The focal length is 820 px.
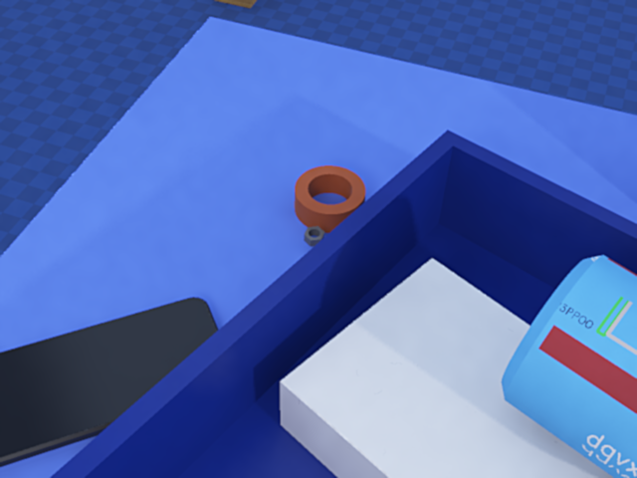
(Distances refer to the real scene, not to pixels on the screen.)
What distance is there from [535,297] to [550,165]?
14.0 cm

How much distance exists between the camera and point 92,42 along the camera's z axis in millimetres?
2094

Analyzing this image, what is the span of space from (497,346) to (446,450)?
0.074 metres

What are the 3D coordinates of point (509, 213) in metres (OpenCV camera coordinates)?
(0.125, -0.017, 0.534)

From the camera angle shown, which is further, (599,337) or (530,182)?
(530,182)

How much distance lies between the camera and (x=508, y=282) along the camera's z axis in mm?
548

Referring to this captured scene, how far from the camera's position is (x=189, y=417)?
0.421 metres

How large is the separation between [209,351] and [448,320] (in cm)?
14.0

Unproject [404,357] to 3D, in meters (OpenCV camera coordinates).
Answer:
(0.047, 0.065, 0.448)

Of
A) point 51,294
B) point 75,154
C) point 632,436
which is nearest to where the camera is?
point 632,436

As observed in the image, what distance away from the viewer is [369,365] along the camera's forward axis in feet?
1.456

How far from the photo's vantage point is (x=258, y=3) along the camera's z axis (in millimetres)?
2243

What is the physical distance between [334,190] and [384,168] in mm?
48

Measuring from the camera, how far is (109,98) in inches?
76.23

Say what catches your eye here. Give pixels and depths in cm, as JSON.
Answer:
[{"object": "nut", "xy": [314, 232], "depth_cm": 57.5}]

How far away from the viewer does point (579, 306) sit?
36.3cm

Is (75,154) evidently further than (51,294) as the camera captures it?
Yes

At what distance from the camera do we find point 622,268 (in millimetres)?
386
